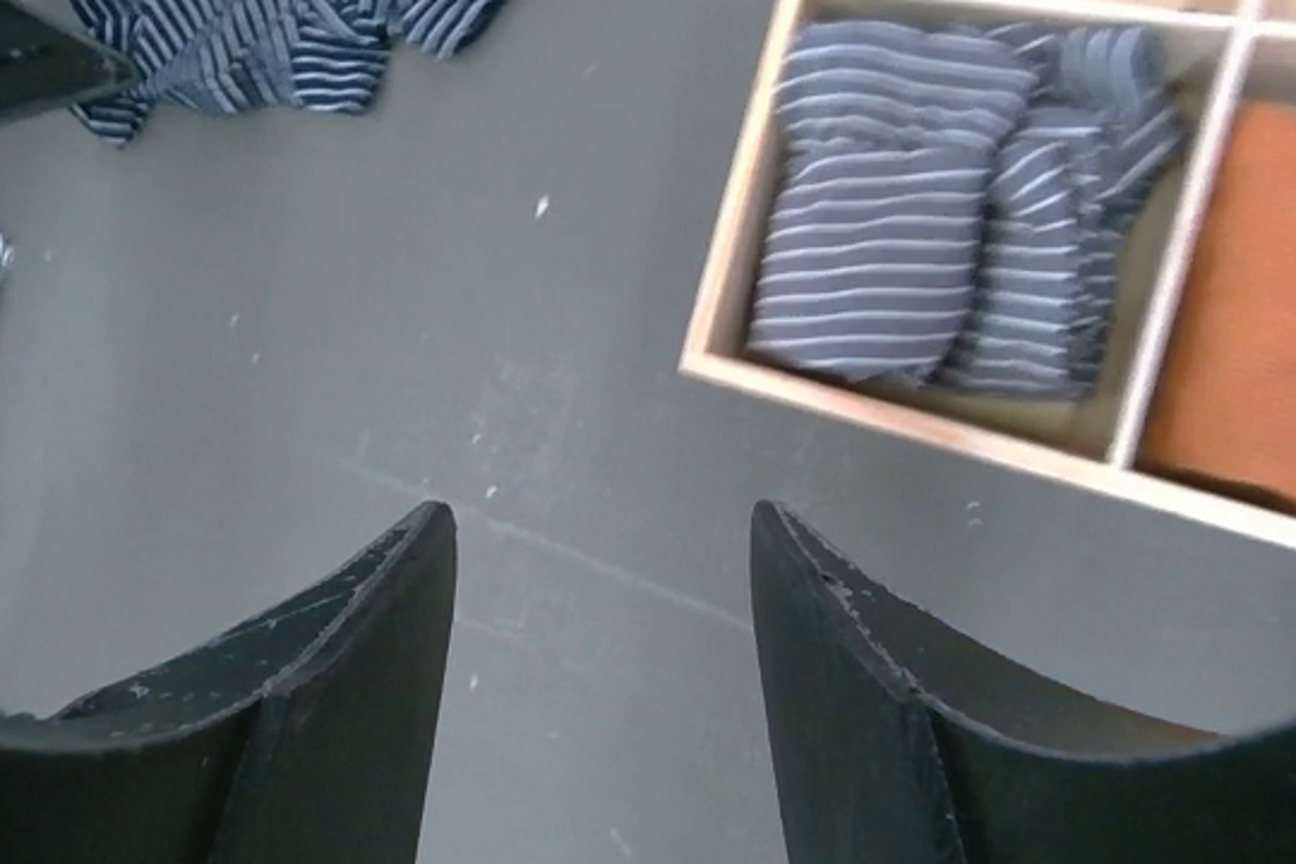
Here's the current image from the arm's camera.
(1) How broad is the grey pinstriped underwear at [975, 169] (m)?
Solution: I'd estimate 0.096 meters.
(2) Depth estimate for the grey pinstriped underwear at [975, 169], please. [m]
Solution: Estimated at 0.235 meters.
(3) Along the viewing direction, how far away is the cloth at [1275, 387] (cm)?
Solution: The depth is 21.4 centimeters.
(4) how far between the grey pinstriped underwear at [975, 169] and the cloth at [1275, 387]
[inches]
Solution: Roughly 3.4 inches in a straight line.
